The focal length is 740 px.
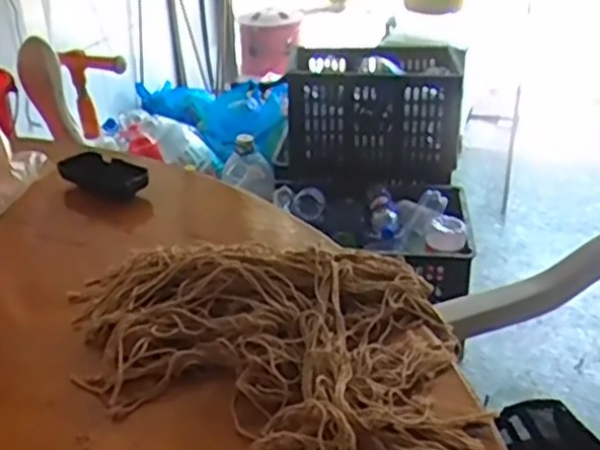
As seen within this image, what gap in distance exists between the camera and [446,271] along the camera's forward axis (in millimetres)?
1607

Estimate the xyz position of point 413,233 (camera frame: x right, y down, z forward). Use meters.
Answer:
(0.245, 0.019, 1.605)

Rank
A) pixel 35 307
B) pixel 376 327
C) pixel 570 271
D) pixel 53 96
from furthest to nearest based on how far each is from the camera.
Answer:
pixel 53 96, pixel 570 271, pixel 35 307, pixel 376 327

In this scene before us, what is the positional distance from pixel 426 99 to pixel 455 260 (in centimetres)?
41.8

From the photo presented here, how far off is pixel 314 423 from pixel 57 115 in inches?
50.43

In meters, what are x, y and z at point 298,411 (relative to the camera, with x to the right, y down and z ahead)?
(-0.001, 0.125, 0.497)

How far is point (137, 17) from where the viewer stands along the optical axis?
103.78 inches

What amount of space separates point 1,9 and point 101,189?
144.7 centimetres

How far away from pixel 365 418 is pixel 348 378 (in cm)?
4.0

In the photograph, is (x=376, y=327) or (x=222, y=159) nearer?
(x=376, y=327)

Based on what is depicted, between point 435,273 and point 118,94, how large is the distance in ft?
4.792

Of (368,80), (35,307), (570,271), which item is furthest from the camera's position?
(368,80)

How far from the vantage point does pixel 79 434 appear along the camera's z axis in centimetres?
51.9

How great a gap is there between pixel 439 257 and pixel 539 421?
25.93 inches

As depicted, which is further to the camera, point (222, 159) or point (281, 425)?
point (222, 159)

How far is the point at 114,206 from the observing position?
32.26 inches

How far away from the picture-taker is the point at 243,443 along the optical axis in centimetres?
50.8

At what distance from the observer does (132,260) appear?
0.687 m

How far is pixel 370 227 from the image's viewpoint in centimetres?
175.7

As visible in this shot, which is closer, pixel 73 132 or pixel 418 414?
pixel 418 414

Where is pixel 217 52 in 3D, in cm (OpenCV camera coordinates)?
(-31.7, -66.6, 288.5)

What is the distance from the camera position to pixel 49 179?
85.7cm

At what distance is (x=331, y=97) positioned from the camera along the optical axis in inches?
71.21
